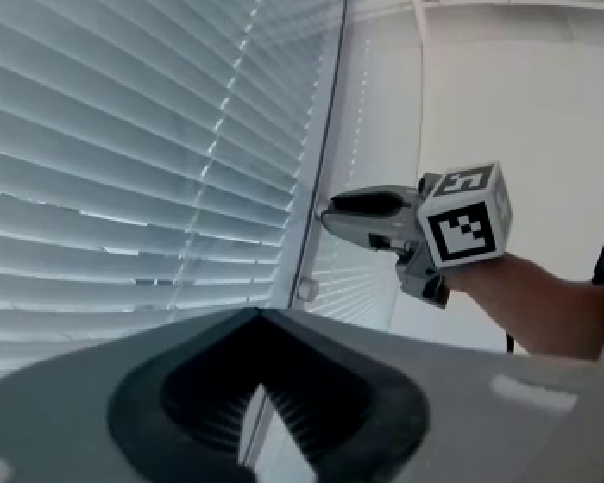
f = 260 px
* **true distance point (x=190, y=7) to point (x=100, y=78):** 0.10 m.
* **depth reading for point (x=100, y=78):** 0.11 m.
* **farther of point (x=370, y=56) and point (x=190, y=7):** Point (x=370, y=56).
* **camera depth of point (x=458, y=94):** 1.38 m.
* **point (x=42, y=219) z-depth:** 0.11 m.
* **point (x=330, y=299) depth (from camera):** 0.51 m.
